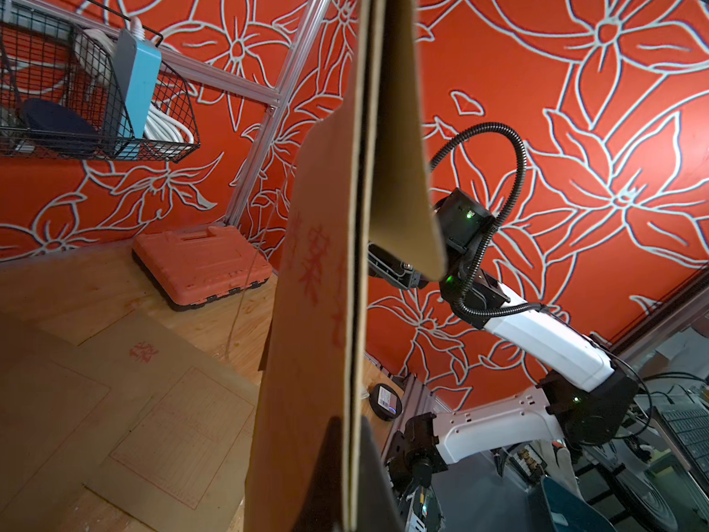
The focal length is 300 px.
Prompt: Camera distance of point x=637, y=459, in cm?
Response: 110.3 cm

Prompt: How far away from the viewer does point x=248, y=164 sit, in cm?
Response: 91.3 cm

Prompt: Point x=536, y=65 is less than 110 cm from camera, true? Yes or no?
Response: yes

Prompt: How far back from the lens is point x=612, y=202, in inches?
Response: 25.1 in

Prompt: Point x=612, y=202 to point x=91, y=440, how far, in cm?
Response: 97.4 cm

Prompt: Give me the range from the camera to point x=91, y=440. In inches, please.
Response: 16.0 in

